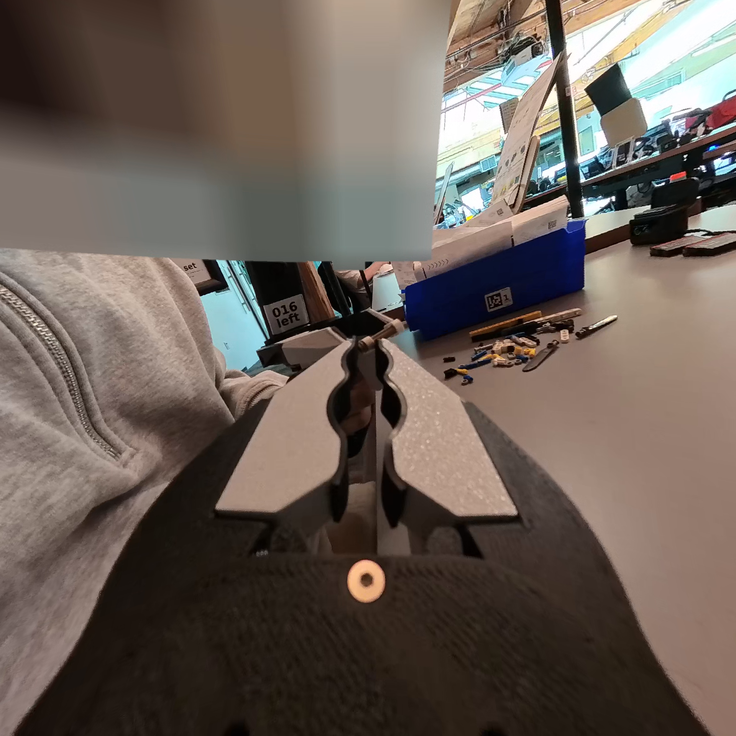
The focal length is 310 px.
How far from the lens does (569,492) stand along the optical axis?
0.19 m

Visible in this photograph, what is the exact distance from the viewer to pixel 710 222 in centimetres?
56.7

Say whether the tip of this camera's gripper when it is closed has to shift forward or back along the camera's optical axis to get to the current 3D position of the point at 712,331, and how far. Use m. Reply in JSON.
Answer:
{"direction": "forward", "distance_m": 0.124}

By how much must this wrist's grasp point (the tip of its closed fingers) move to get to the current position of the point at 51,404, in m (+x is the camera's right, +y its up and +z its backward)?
(-0.161, -0.033, -0.005)

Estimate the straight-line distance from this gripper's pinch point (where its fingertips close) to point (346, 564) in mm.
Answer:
111

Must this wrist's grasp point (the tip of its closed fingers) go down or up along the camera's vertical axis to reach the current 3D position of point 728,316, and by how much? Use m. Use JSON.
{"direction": "up", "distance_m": 0.034}

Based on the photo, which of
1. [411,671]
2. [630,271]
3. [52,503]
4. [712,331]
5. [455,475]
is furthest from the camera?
[630,271]

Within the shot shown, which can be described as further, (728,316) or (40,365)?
(728,316)

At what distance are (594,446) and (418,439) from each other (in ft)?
0.64

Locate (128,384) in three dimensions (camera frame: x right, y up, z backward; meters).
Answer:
(-0.169, -0.012, -0.218)

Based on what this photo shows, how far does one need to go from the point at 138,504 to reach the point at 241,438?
0.16 metres

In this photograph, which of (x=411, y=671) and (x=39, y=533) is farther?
(x=39, y=533)

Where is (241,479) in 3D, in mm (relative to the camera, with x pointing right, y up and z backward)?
(-29, -25, -71)

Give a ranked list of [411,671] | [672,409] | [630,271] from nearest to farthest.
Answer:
[411,671], [672,409], [630,271]

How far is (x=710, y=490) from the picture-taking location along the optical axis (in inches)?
6.28

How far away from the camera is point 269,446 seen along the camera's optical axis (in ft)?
0.26

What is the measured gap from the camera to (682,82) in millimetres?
4299

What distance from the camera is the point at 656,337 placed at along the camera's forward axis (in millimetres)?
299

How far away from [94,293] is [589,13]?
7728mm

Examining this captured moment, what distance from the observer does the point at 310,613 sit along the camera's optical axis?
46mm

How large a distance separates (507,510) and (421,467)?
0.02 meters

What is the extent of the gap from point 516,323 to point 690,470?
1.018ft

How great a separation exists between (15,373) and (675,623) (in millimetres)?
305

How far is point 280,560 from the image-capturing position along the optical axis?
52mm

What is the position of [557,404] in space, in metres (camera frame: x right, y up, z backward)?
(0.163, -0.031, -0.265)

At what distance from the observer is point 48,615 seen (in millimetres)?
124
